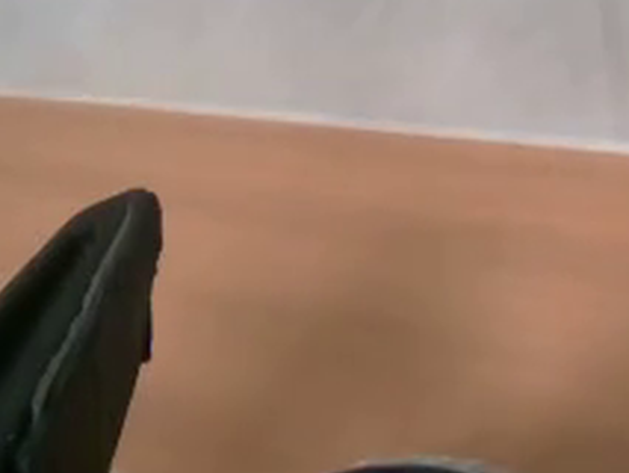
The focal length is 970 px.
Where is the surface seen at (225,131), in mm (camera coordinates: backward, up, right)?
(-929, 99, -79)

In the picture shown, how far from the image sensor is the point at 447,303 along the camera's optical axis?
2.154 feet

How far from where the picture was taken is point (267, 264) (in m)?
0.76

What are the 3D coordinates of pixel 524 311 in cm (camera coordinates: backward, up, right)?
(-62.7, -4.9, 13.9)

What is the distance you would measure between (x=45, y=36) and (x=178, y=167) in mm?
240

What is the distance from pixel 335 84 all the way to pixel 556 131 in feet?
0.67

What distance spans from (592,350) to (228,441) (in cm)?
23.6

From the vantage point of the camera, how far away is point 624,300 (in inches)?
23.74

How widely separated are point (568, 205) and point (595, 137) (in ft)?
0.22

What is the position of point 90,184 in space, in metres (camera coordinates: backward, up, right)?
(-0.909, 0.047, -0.197)

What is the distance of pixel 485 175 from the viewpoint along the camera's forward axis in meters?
0.75

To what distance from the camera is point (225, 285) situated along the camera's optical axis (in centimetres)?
75.1

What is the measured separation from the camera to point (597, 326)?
0.59 m

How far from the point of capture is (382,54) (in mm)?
785

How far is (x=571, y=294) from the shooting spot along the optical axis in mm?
624

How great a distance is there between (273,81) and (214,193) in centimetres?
11.7

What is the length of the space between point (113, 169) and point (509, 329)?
0.46 meters

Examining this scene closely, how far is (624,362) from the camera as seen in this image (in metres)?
0.56
